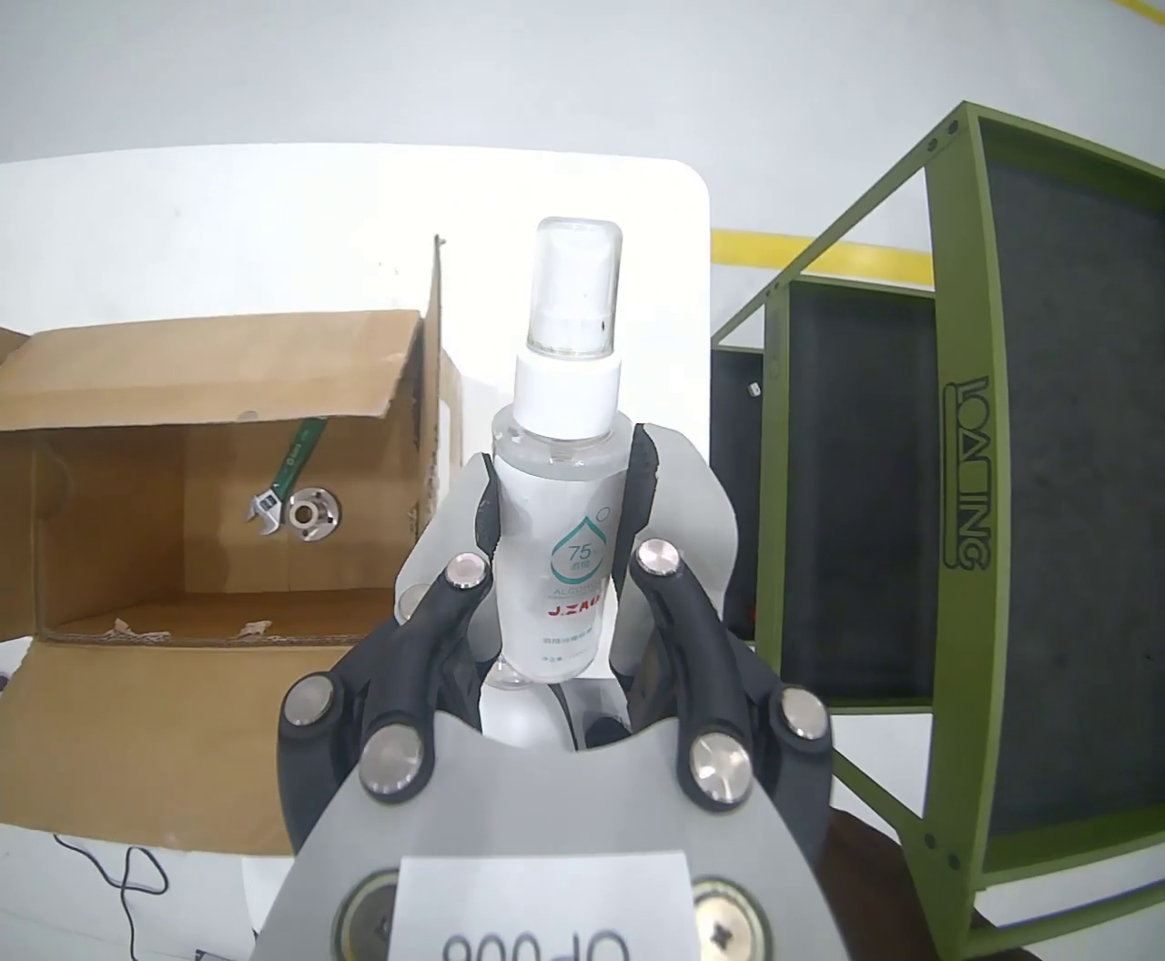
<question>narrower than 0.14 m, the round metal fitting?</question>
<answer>yes</answer>
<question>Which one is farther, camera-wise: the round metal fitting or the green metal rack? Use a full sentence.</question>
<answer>Seen from the camera, of the round metal fitting and the green metal rack the further one is the round metal fitting.</answer>
